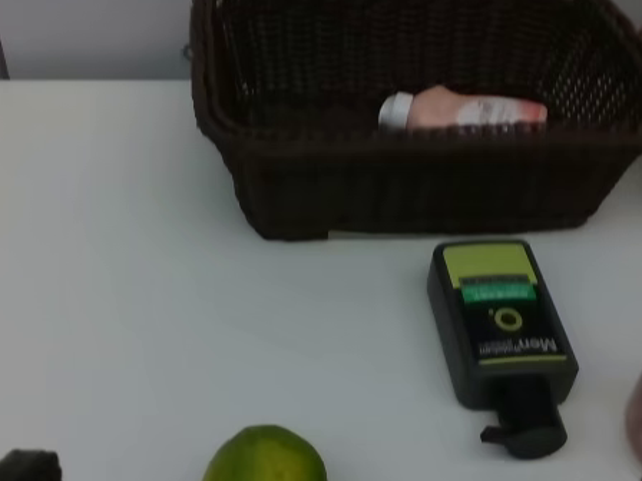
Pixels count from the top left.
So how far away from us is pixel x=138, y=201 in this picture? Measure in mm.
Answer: 604
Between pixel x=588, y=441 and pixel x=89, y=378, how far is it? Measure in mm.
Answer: 285
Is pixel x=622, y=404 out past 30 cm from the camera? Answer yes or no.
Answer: Yes
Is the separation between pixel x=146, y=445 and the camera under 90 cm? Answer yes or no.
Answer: Yes
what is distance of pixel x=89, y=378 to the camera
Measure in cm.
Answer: 50.0
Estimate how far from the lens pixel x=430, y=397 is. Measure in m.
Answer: 0.504
